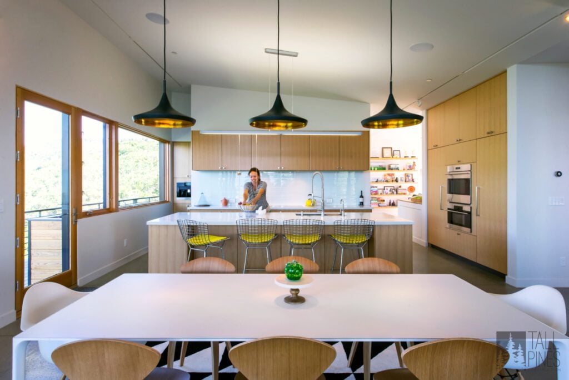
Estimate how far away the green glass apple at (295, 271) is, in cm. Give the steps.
Edges: (294, 260), (294, 281)
True size: about 12.0 cm
Apparent size = 281 - 260 = 21 px
Focal length: about 300 px
Depth = focal length * true size / apparent size = 300 * 12.0 / 21 = 171.4 cm
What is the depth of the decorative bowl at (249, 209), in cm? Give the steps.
Edges: (240, 208), (258, 208)
True size: about 24.7 cm
Apparent size = 258 - 240 = 18 px
Depth = focal length * true size / apparent size = 300 * 24.7 / 18 = 411.7 cm
